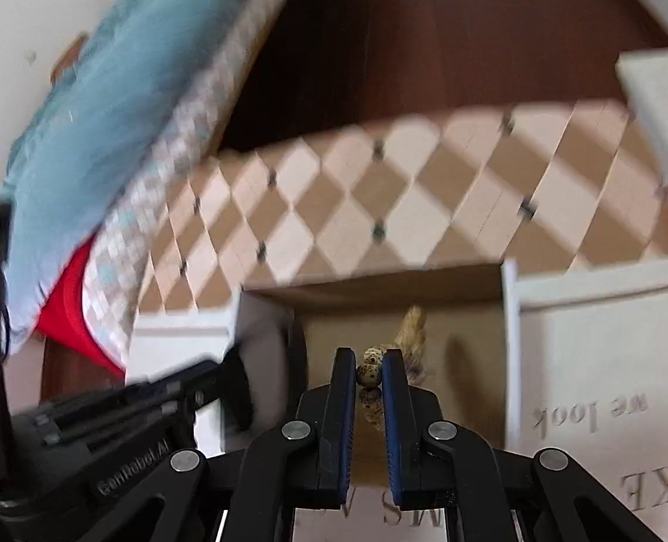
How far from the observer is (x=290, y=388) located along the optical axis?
0.28 meters

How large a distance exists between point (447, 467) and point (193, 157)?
59.6cm

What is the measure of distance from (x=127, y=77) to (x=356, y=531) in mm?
651

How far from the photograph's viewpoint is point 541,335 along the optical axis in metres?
0.21

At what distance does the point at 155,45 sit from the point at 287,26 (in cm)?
121.1

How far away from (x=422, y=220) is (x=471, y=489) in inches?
9.56

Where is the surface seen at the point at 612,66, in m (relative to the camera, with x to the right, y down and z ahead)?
(0.751, -0.570, 0.649)

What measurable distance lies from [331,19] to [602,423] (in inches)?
63.44

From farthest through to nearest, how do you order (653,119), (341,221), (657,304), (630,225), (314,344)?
(653,119)
(341,221)
(314,344)
(630,225)
(657,304)

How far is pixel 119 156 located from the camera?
46.8cm

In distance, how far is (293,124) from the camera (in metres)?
1.10

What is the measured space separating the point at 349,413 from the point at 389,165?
263 millimetres

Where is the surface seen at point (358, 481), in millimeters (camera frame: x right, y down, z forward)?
(14, 153, 230)

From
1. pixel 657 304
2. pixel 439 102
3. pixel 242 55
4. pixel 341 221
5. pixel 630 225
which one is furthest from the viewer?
pixel 439 102

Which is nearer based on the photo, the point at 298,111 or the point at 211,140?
the point at 211,140

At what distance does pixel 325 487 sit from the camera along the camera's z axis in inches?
2.52

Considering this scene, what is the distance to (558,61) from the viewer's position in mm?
733

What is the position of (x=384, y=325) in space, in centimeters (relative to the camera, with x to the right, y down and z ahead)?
(3.7, 4.0, 26.3)

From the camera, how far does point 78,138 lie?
42.2cm

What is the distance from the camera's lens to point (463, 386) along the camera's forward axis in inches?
8.74

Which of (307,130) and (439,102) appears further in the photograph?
(307,130)

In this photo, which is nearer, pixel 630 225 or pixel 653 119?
pixel 630 225

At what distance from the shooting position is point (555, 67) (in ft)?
2.40
